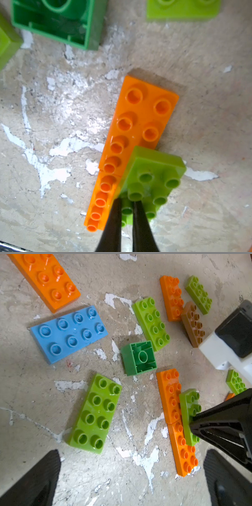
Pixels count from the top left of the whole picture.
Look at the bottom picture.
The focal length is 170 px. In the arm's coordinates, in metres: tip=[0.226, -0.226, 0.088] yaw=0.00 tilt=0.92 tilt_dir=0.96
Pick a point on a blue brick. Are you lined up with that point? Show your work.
Blue brick: at (69, 334)
Spot straight below the gripper: (90, 442)
Error right in the picture ~ -0.024 m
Error up in the picture ~ 0.088 m
Picture right, in the arm's axes = (cos(yaw), sin(yaw)) = (cos(0.00), sin(0.00)) = (1.000, 0.000)
Picture up, in the arm's axes = (-sin(yaw), cos(yaw)) = (0.000, 1.000)
Move = error right * picture right + error up * picture up = -0.024 * (1.000, 0.000) + 0.088 * (0.000, 1.000) = (-0.024, 0.088) m
New position = tip + move = (0.226, -0.226) + (-0.024, 0.088) = (0.202, -0.138) m
Length of the move = sqrt((-0.024)**2 + 0.088**2) = 0.091 m
Lined up (within 0.02 m)? 0.091 >= 0.02, so no
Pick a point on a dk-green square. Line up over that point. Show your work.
Dk-green square: at (139, 359)
Spot straight below the gripper: (90, 442)
Error right in the picture ~ 0.047 m
Error up in the picture ~ 0.075 m
Picture right, in the arm's axes = (cos(yaw), sin(yaw)) = (cos(0.00), sin(0.00)) = (1.000, 0.000)
Picture up, in the arm's axes = (-sin(yaw), cos(yaw)) = (0.000, 1.000)
Move = error right * picture right + error up * picture up = 0.047 * (1.000, 0.000) + 0.075 * (0.000, 1.000) = (0.047, 0.075) m
New position = tip + move = (0.226, -0.226) + (0.047, 0.075) = (0.273, -0.151) m
Length of the move = sqrt(0.047**2 + 0.075**2) = 0.089 m
Lined up to begin with (within 0.02 m)? 0.089 >= 0.02, so no
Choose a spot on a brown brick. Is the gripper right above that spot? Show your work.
Brown brick: at (191, 324)
Spot straight below the gripper: (90, 442)
Error right in the picture ~ 0.149 m
Error up in the picture ~ 0.143 m
Picture right, in the arm's axes = (cos(yaw), sin(yaw)) = (cos(0.00), sin(0.00)) = (1.000, 0.000)
Picture up, in the arm's axes = (-sin(yaw), cos(yaw)) = (0.000, 1.000)
Move = error right * picture right + error up * picture up = 0.149 * (1.000, 0.000) + 0.143 * (0.000, 1.000) = (0.149, 0.143) m
New position = tip + move = (0.226, -0.226) + (0.149, 0.143) = (0.375, -0.083) m
Length of the move = sqrt(0.149**2 + 0.143**2) = 0.207 m
Lined up (within 0.02 m)? 0.207 >= 0.02, so no
